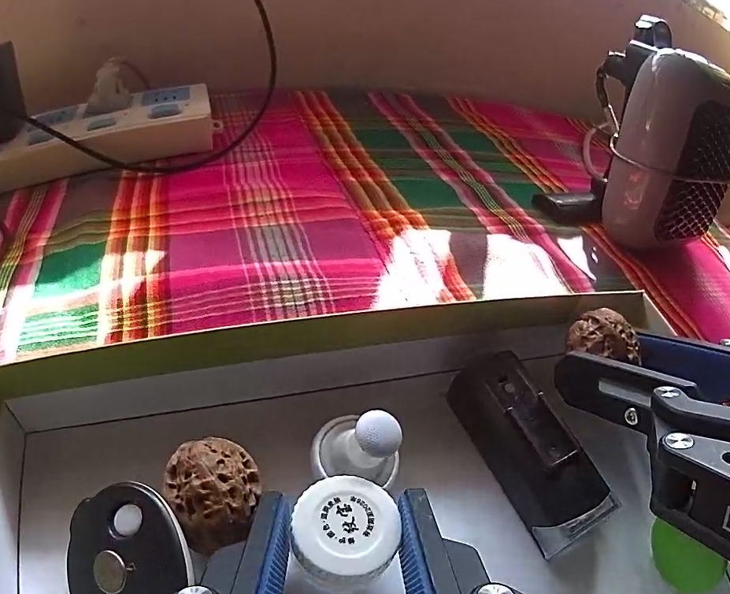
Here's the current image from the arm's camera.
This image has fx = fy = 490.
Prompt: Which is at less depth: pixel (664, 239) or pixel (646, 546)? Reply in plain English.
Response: Comparing how far pixel (664, 239) and pixel (646, 546) are from the camera, the nearer is pixel (646, 546).

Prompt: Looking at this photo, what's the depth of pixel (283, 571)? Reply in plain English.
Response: The range from the camera to pixel (283, 571) is 0.094m.

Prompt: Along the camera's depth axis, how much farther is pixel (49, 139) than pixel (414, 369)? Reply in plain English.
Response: The range offset of pixel (49, 139) beyond pixel (414, 369) is 0.081m.

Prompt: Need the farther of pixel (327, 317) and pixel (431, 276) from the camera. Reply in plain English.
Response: For pixel (327, 317) versus pixel (431, 276), the deeper object is pixel (431, 276).

